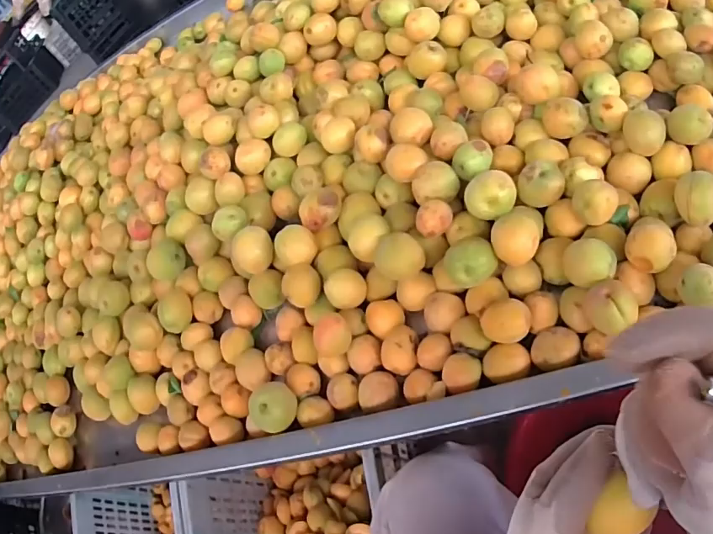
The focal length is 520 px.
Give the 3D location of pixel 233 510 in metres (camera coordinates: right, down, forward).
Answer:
(-0.245, 0.402, 0.822)

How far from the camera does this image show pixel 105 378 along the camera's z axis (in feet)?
2.141

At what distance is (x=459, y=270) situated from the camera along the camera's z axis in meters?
0.460

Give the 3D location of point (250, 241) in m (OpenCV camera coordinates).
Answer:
(-0.123, -0.030, 0.581)

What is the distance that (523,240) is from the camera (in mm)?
444

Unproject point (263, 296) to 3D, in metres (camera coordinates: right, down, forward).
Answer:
(-0.112, 0.032, 0.606)

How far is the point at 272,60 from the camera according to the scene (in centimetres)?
68.3

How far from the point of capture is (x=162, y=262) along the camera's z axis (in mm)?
655

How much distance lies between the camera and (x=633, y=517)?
219mm

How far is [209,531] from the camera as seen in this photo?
0.737m

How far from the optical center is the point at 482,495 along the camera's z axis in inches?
15.28

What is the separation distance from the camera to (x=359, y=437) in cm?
45.2
